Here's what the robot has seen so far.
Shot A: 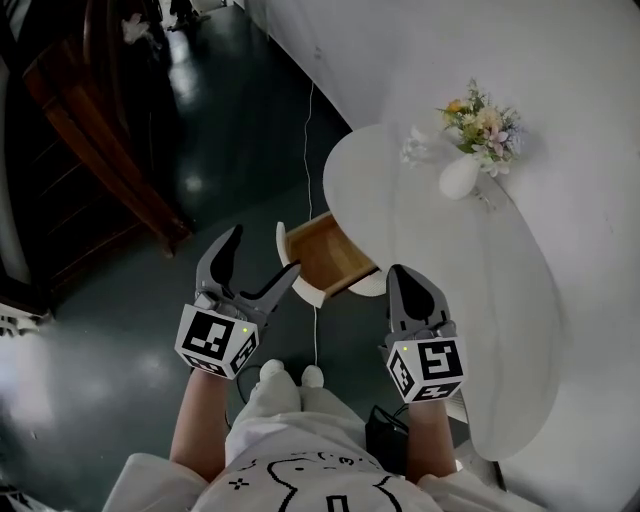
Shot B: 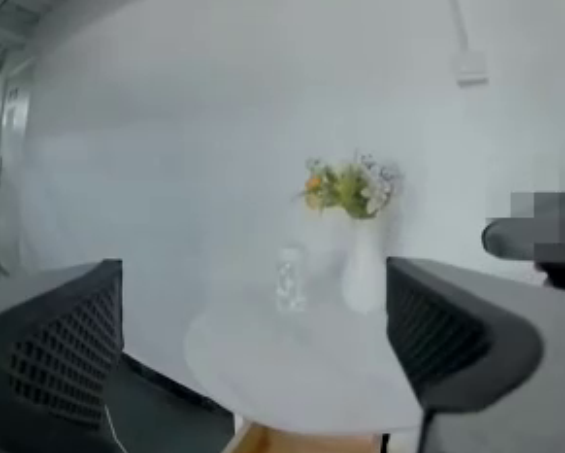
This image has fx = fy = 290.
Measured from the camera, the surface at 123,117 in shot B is one hundred thirty-three centimetres away.
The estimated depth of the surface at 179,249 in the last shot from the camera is one hundred twenty-four centimetres.
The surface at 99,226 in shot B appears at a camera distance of one hundred forty-nine centimetres.
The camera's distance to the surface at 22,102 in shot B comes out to two hundred one centimetres.
